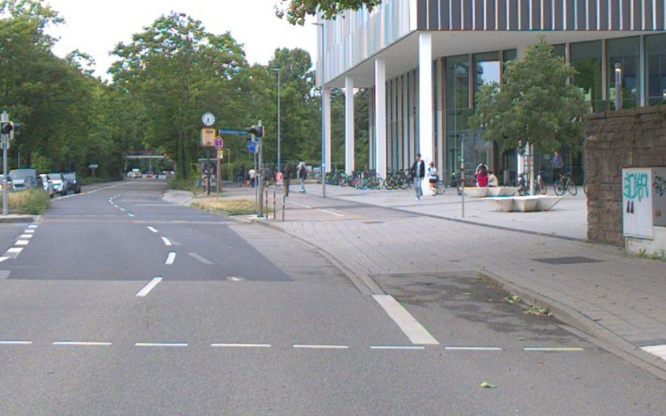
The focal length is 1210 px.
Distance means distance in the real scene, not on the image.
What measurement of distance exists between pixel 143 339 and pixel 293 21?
888cm

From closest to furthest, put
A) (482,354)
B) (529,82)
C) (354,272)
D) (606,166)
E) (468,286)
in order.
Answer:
(482,354) → (468,286) → (354,272) → (606,166) → (529,82)

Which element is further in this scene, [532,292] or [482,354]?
[532,292]

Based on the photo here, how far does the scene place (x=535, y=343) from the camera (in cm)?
1130

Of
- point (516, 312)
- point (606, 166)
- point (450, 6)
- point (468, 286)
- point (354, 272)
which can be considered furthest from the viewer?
point (450, 6)

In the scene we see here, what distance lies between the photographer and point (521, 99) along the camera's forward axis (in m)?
47.2

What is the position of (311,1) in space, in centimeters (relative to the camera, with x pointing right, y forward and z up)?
(-31, 1811, 296)

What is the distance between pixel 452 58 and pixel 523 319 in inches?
2645

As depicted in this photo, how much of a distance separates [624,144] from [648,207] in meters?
2.28

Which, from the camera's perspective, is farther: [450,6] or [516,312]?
[450,6]

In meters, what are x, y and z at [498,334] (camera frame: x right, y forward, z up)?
(1.61, 11.94, -1.17)

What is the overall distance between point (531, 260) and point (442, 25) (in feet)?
145

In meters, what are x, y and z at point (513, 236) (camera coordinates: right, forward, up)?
(3.76, 25.43, -0.57)

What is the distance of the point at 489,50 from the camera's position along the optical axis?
74.1m

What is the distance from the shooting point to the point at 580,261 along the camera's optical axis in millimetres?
18903

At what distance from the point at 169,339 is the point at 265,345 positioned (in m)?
1.01

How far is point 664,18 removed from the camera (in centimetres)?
6369

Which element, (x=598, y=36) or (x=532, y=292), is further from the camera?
(x=598, y=36)

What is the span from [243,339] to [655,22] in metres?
56.3

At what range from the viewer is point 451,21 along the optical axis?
205 feet

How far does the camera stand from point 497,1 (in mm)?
62885

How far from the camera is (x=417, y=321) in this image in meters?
12.9

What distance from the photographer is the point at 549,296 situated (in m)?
14.5
